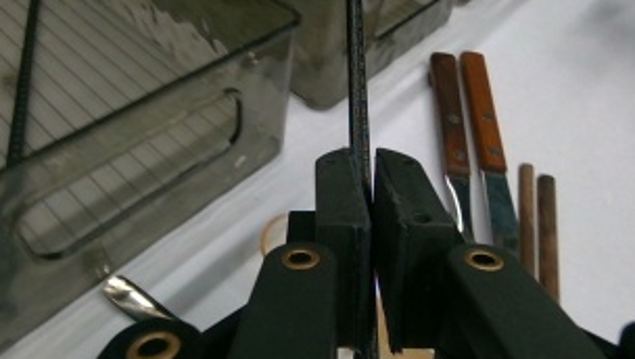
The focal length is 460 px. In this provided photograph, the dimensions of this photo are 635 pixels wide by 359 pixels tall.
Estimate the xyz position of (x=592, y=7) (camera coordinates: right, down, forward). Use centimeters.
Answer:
(23.4, -14.7, 37.3)

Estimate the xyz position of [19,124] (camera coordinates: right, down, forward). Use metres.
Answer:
(-0.143, -0.027, 0.218)

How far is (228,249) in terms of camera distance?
0.637ft

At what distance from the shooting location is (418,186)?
0.088 meters

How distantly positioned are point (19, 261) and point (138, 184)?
0.135ft

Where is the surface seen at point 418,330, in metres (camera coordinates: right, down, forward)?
(0.018, 0.026, 0.080)

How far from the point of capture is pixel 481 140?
24.1 centimetres

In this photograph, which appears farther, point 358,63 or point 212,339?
point 358,63

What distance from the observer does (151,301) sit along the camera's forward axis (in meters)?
0.175

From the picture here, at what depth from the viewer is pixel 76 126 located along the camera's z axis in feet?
0.729

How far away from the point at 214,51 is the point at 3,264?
5.41 inches

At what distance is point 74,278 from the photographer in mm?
163

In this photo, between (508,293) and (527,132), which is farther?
(527,132)

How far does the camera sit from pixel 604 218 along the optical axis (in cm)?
23.2

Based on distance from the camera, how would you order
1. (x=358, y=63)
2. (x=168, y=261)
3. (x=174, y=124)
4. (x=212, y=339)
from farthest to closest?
(x=168, y=261), (x=174, y=124), (x=358, y=63), (x=212, y=339)

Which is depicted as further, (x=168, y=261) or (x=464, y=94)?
(x=464, y=94)

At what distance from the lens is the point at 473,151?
24.4 centimetres

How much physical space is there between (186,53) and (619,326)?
0.815 feet

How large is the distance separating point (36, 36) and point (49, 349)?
0.608ft

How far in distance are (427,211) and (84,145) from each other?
0.097 meters

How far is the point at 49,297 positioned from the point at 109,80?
0.423 feet

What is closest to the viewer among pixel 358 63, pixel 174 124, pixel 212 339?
pixel 212 339

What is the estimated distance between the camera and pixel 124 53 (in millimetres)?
258
